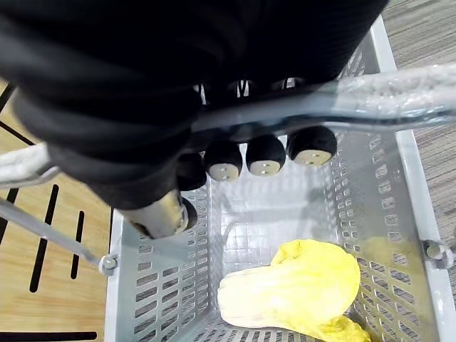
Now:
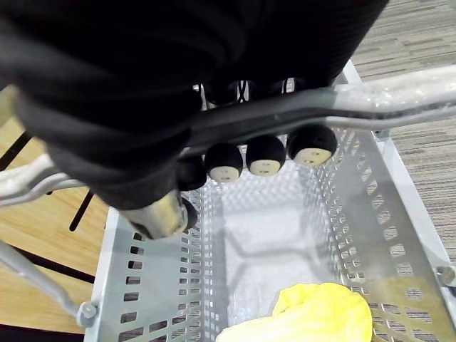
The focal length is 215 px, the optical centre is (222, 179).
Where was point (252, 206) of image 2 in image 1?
[228, 200]
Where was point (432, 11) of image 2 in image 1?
out of view
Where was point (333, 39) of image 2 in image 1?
on the gripper
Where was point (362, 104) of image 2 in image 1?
moved
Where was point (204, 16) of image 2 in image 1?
on the gripper
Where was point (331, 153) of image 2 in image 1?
on the gripper
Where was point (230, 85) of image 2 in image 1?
on the gripper
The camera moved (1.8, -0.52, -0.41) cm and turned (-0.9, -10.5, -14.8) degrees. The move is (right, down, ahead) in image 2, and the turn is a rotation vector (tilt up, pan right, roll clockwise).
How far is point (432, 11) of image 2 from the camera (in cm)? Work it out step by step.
Match in image 1: out of view, so can't triangulate
Depth by eye ≈ 93.4 cm
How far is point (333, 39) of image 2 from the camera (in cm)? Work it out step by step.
Match in image 1: it moves with the camera, so can't triangulate
Depth by eye ≈ 5.8 cm
